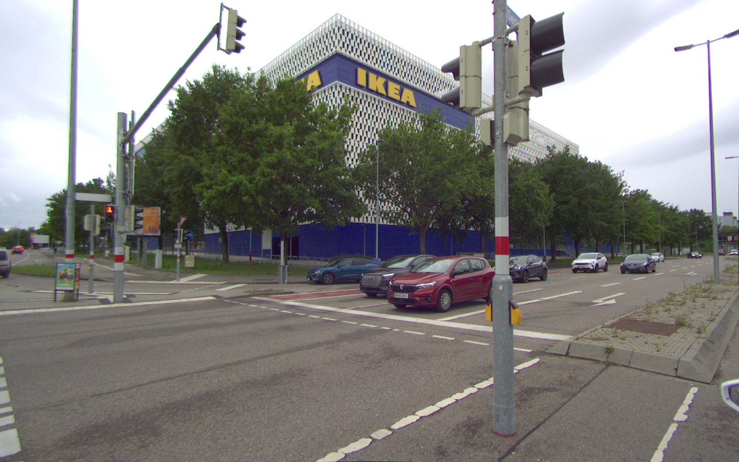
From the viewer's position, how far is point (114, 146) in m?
12.8

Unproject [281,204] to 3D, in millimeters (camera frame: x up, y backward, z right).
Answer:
(2027, -27217, -6557)

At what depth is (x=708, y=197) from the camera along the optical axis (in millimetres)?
16173

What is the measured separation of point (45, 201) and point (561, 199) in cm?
9218

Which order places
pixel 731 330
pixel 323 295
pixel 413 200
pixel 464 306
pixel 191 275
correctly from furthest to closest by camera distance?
pixel 413 200 > pixel 191 275 > pixel 323 295 > pixel 464 306 > pixel 731 330

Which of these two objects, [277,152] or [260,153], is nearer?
[277,152]

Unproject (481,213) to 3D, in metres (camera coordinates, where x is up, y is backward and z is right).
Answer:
(1.89, -36.91, 10.61)

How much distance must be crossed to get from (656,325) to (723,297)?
635 centimetres

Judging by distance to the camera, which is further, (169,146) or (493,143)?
(169,146)

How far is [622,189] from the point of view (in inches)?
2939

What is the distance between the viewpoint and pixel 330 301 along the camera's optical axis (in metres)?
12.3

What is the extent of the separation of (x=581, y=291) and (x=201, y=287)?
1611 centimetres

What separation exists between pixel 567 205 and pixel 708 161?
3585 cm

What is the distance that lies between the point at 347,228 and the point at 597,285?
32.5 metres

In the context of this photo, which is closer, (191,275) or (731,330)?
(731,330)

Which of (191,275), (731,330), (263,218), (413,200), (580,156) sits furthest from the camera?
(580,156)

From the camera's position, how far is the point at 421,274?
1024 centimetres

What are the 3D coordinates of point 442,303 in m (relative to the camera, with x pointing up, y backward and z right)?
(-1.81, -10.19, 1.89)

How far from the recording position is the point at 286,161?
25710 millimetres

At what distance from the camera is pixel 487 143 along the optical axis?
3.13m

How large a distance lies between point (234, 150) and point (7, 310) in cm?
2008

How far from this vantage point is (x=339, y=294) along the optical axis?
14.4 m

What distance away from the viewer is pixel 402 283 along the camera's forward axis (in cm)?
1026
